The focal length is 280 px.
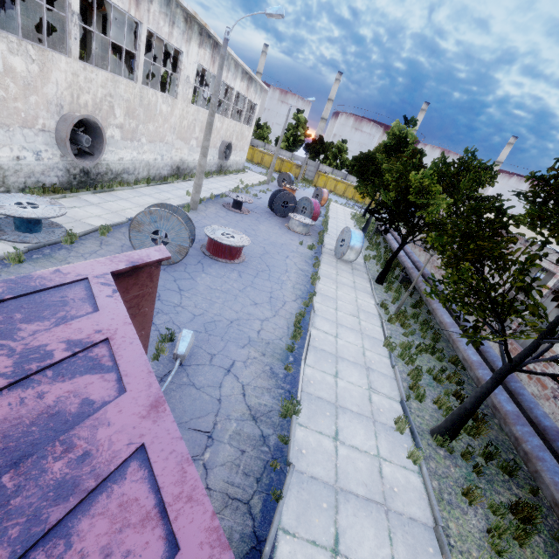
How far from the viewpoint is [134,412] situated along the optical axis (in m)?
2.16

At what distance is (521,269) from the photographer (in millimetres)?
5000

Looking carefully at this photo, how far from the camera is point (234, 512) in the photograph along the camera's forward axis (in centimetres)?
448

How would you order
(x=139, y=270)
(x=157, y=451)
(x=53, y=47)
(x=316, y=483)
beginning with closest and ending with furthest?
(x=157, y=451)
(x=139, y=270)
(x=316, y=483)
(x=53, y=47)

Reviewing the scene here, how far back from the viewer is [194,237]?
10617 millimetres

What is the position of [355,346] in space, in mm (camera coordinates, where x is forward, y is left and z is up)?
(9766, -2640, -2335)

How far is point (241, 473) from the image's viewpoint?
501 cm

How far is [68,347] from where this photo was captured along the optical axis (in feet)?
8.09

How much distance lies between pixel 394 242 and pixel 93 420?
22946mm

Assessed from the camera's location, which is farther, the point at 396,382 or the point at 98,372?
the point at 396,382

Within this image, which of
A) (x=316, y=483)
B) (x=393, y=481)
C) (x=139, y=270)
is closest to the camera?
(x=139, y=270)

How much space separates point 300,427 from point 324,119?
87.8 meters

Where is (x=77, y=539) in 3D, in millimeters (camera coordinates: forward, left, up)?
(1511, 1093, -1405)

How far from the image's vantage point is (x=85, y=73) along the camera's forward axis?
39.4 feet

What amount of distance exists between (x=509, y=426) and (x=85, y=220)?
15.5m

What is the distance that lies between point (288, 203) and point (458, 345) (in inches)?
621

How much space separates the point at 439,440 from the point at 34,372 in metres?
8.38

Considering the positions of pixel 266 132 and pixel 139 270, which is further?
pixel 266 132

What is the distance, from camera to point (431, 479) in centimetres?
615

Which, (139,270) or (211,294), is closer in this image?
(139,270)

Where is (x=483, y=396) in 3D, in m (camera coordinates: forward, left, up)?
(6.50, -4.74, -2.71)

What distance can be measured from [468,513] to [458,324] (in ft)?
25.8

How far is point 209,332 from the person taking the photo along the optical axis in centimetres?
796
